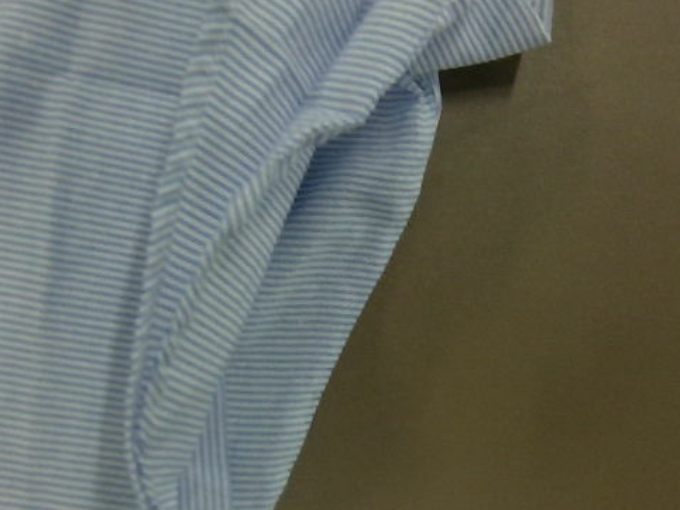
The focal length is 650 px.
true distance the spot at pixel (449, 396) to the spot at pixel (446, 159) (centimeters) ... 7.9
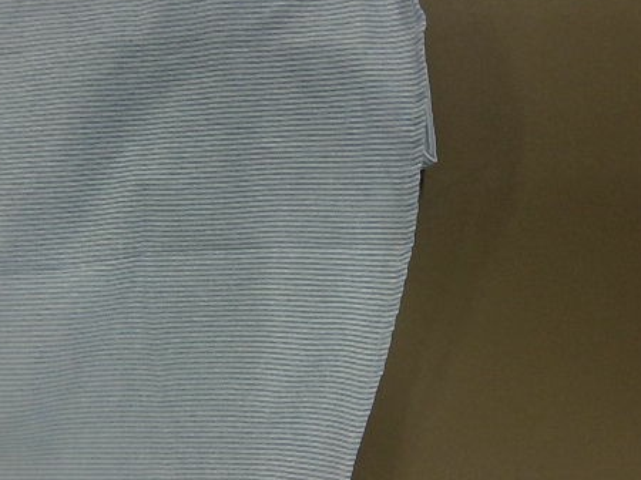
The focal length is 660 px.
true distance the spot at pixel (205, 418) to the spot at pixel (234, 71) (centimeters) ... 17.1
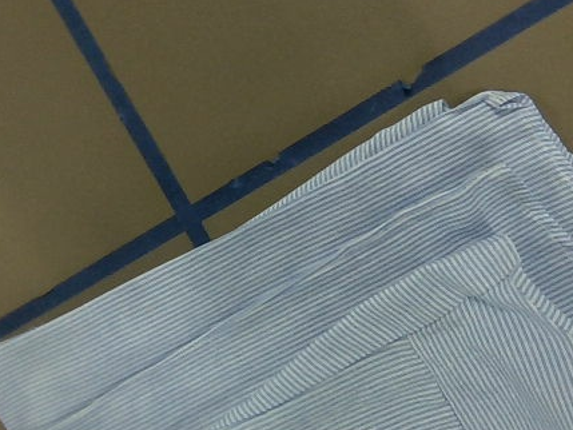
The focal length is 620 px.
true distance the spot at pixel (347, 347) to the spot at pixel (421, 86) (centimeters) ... 12.4
